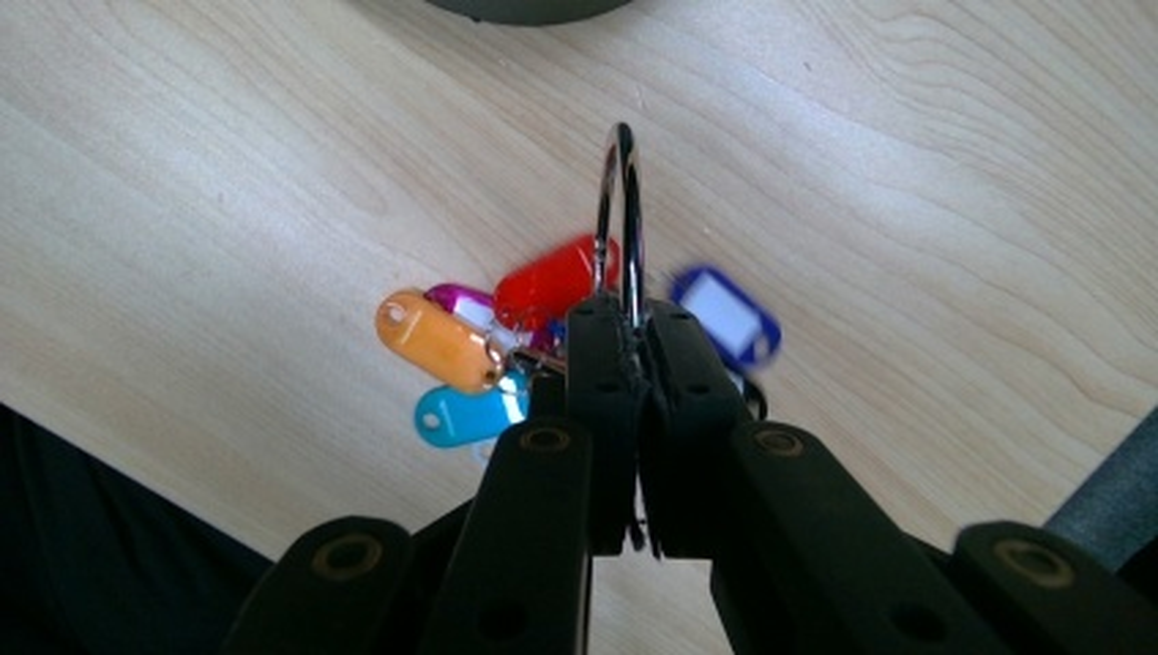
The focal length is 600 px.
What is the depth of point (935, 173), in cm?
20.7
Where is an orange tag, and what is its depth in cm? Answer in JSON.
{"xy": [435, 342], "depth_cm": 20.2}
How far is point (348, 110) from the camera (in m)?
0.19
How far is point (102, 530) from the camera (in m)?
0.26
